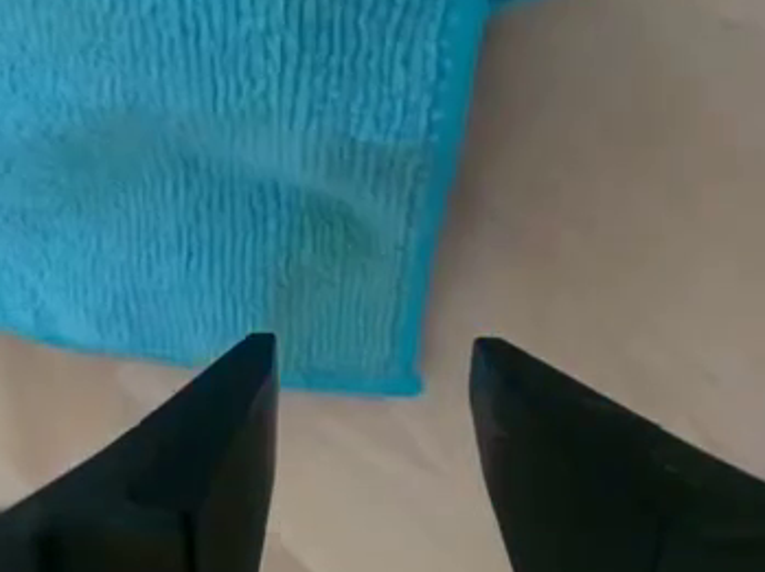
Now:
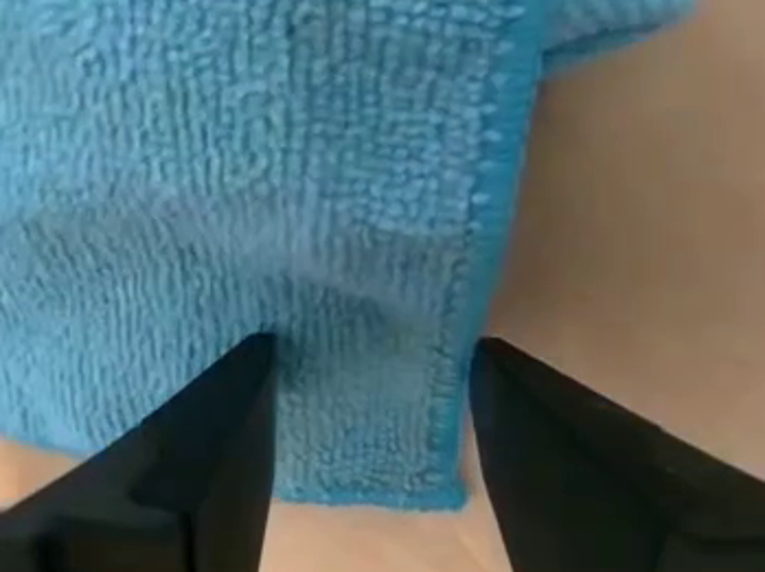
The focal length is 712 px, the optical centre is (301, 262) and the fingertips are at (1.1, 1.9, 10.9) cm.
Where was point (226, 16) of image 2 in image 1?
out of view
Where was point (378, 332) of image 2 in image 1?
[352, 232]
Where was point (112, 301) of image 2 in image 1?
[124, 207]
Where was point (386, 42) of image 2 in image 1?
out of view
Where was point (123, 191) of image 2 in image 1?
[140, 110]
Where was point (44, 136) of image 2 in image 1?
[72, 63]
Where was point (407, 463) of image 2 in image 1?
[373, 355]
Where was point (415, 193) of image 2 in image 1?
[385, 111]
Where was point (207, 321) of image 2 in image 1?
[204, 225]
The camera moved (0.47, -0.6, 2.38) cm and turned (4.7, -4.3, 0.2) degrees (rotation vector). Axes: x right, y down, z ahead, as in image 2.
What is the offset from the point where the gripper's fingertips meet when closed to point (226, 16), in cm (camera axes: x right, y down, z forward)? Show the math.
Same point in image 1: out of view, so can't triangulate
Depth by eye ≈ 9.7 cm
Right of the camera = (x - centre x) × depth / focal length = (226 - 301) × 9.7 / 712 = -1.0 cm
Down from the camera = (y - centre y) × depth / focal length = (16 - 262) × 9.7 / 712 = -3.4 cm
From the fingertips = (right, down, depth) - fingertips = (-1.0, -3.4, 9.7) - (1.1, 1.9, 10.9) = (-2.1, -5.3, -1.2) cm
Between the fingers? no
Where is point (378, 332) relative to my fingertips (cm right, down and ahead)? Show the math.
Same point in image 1: (352, 232)
Lens distortion: small
Corrected for the turn = (352, 232) rotated by (-4.7, 4.3, -0.2) degrees = (406, 290)
Disparity in y = 290 - 332 = -42 px
Pixels from centre = 290 - 262 = 28 px
Depth = (focal length × move down - pixels from centre × move ahead) / disparity = (712 × (-0.6) - 28 × 2.38) / (-42) = (-427.2 - 66.64) / (-42) = -493.84 / (-42) = 11.8 cm
Right of the camera = (x - centre x) × depth / focal length = (378 - 301) × 11.8 / 712 = 1.3 cm
Down from the camera = (y - centre y) × depth / focal length = (332 - 262) × 11.8 / 712 = 1.2 cm
From the fingertips = (right, down, depth) - fingertips = (1.3, 1.2, 11.8) - (1.1, 1.9, 10.9) = (0.2, -0.7, 0.9) cm
Between the fingers? maybe
